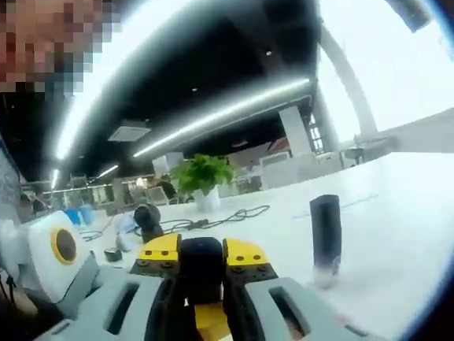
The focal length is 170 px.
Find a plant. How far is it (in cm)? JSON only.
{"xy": [203, 172], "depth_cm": 85.6}
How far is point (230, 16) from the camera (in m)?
1.602
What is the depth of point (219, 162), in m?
0.890
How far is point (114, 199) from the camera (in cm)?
449.2
